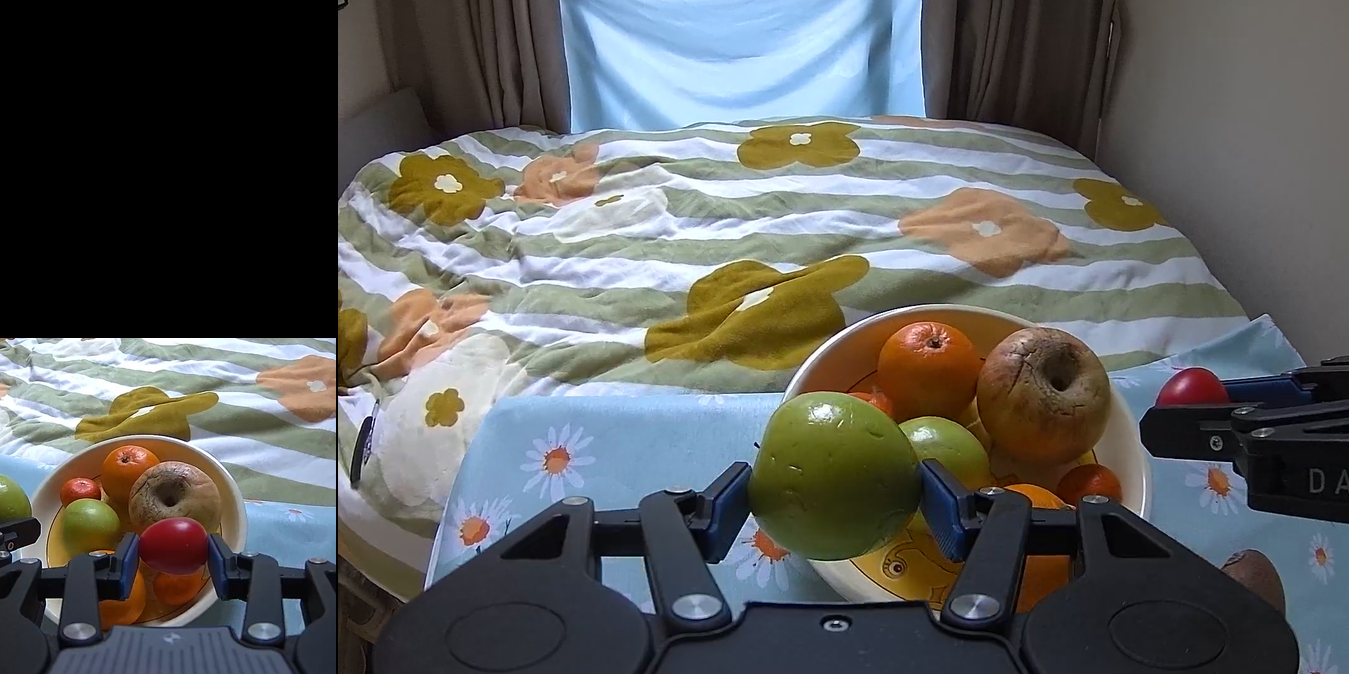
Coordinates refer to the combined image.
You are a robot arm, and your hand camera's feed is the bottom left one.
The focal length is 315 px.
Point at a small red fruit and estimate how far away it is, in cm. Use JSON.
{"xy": [174, 545], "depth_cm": 12.8}
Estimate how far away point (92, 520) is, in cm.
23.6
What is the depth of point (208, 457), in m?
0.287
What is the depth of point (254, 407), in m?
0.612
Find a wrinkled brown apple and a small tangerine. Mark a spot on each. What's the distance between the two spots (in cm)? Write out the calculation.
Wrinkled brown apple: pixel (174, 495), depth ≈ 22.8 cm
Small tangerine: pixel (81, 490), depth ≈ 27.7 cm
Gap in the image plane ≈ 8.4 cm
Depth gap = 27.7 - 22.8 = 4.9 cm
Straight-line distance = sqrt(gap in the image plane^2 + depth gap^2) = sqrt(8.4^2 + 4.9^2) = 9.7 cm
